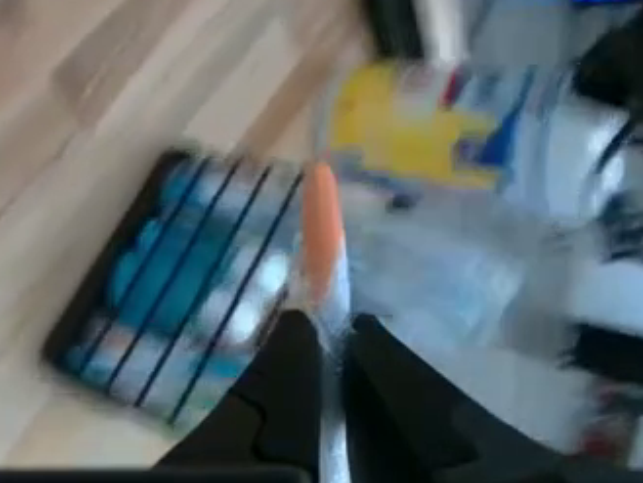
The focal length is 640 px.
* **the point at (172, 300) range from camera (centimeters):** 32
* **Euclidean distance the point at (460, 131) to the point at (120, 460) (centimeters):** 32
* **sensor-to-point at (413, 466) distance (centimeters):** 6
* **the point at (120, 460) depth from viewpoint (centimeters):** 40
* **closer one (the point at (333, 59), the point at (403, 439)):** point at (403, 439)
